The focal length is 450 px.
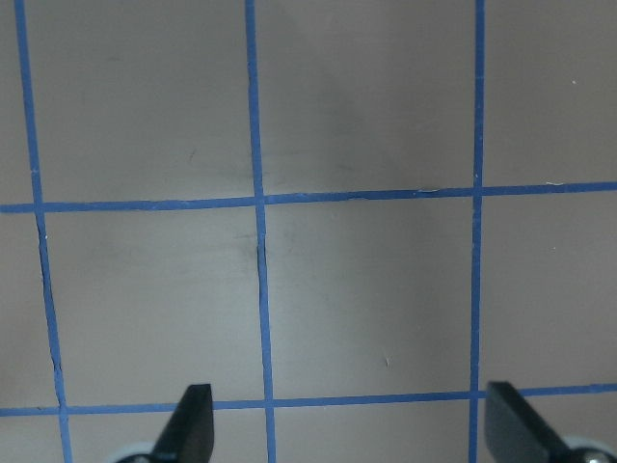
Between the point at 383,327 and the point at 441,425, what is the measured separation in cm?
14.0

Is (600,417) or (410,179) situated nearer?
(410,179)

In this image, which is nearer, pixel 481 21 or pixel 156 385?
pixel 481 21

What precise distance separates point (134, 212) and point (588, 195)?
500 mm

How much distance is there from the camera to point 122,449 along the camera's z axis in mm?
524

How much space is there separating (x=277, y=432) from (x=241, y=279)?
0.188 metres

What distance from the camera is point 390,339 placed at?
0.511 m

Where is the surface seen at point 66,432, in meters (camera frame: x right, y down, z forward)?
(-0.289, 0.237, 0.520)

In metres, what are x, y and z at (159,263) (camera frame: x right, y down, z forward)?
(-0.170, 0.037, 0.495)

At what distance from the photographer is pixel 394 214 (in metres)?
0.492

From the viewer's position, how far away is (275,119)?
476mm

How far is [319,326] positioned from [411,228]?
0.151 metres

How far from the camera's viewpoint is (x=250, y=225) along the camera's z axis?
1.611 feet

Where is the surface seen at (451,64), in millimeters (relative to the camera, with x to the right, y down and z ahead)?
(147, -176, 471)

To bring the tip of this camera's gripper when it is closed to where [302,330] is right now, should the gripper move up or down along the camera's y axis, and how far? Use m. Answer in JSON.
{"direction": "down", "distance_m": 0.055}

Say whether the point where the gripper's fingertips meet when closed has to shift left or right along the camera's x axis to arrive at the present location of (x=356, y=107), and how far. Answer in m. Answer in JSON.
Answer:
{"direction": "right", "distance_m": 0.035}

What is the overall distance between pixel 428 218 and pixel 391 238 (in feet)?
0.151

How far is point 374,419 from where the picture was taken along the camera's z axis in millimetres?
523

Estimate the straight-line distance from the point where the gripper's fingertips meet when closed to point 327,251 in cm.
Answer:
33.8

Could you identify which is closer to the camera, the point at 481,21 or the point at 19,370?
the point at 481,21

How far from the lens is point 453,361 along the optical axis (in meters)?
0.515

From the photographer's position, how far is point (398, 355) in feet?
1.684

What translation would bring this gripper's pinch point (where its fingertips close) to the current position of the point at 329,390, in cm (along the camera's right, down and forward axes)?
(0.7, 12.7, 35.7)

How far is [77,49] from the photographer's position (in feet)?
1.521

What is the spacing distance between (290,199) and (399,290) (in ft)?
0.525
